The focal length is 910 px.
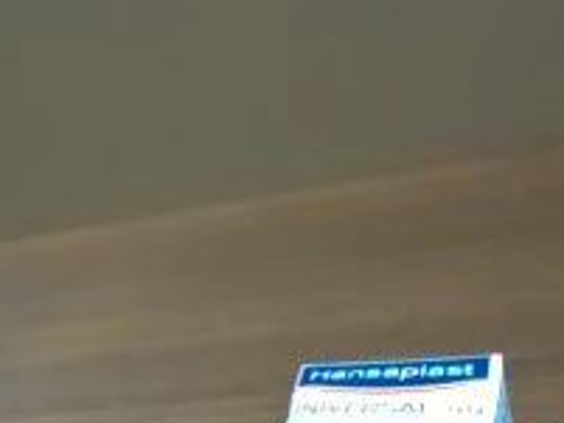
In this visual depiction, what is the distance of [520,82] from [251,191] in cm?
18.3

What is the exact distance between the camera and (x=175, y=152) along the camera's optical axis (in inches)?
25.18

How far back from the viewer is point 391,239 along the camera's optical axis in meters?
0.545

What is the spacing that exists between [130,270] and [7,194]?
0.469ft

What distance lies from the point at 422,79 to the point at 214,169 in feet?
0.486

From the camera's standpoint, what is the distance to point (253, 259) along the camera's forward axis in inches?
22.16

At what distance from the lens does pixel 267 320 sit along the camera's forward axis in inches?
19.47

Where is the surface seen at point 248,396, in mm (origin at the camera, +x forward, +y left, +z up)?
(438, 17, -89)

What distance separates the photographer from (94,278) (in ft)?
1.935

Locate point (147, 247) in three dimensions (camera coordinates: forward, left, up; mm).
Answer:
(614, 92, -25)

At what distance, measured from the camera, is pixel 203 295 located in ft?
1.759

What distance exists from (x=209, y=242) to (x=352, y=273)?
11.5 centimetres

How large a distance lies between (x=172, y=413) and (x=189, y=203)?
0.792 feet

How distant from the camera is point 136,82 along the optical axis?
0.618m

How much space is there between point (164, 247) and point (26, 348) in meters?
0.124

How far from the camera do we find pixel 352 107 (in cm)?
61.3

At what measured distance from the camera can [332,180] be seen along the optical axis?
0.638 metres

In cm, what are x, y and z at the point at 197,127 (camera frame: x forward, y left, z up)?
(62.9, 5.9, 5.7)
